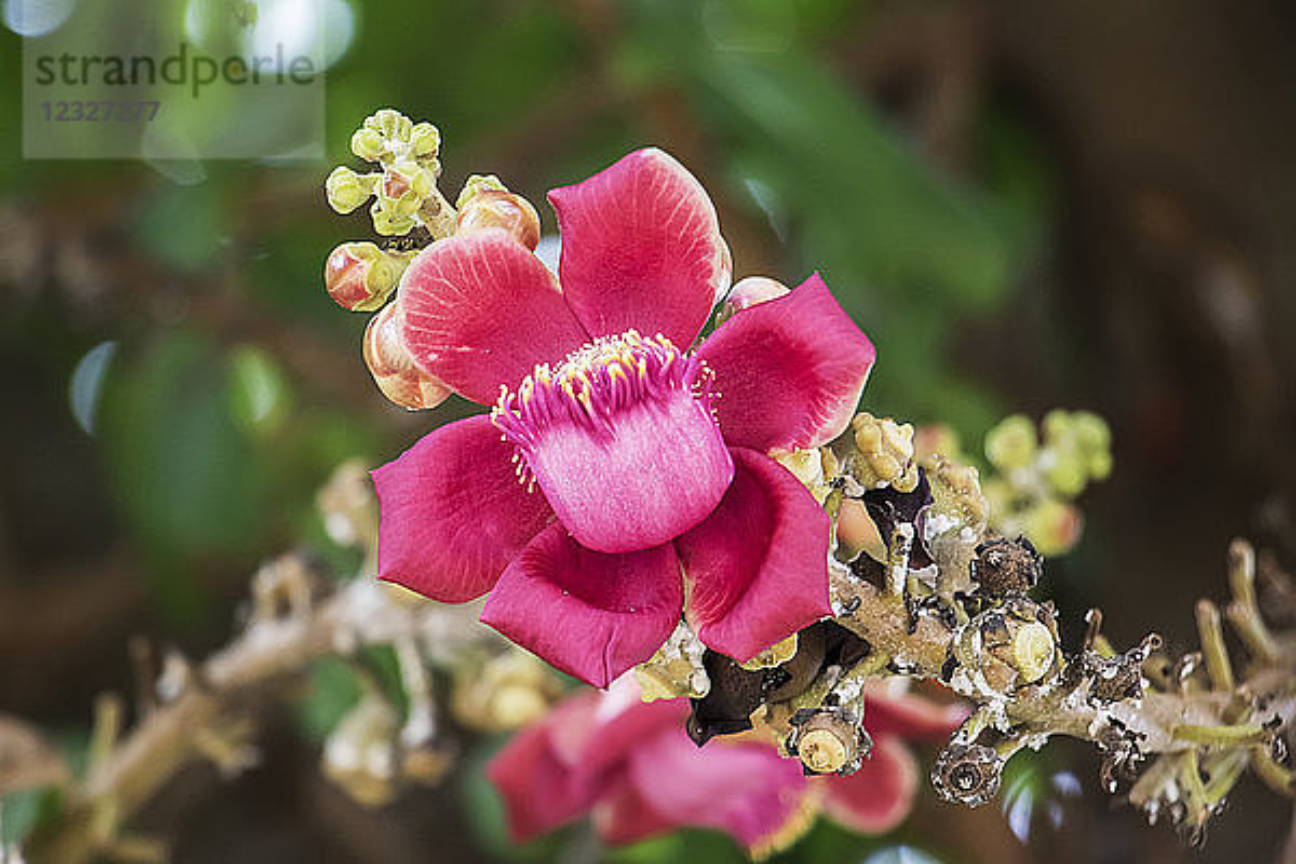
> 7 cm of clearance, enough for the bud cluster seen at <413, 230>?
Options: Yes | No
Yes
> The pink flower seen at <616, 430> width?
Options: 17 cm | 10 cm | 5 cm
10 cm
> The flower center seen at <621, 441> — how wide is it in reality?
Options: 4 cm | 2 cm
4 cm
